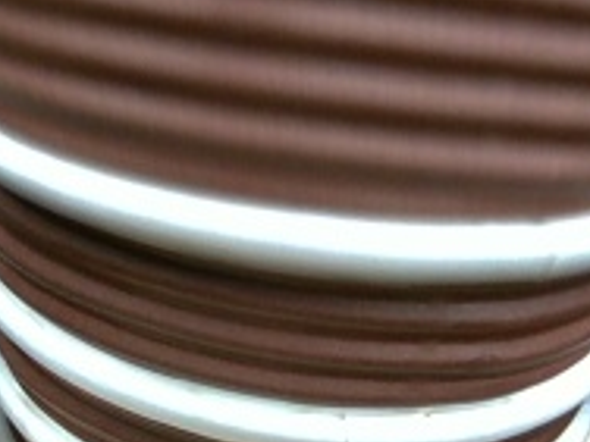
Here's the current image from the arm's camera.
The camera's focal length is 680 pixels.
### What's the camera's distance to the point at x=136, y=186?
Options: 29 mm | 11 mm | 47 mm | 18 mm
47 mm

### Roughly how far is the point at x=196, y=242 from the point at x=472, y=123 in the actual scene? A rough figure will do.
20 mm

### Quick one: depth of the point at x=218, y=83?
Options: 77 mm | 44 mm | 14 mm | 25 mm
44 mm

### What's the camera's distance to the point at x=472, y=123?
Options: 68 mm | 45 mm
45 mm

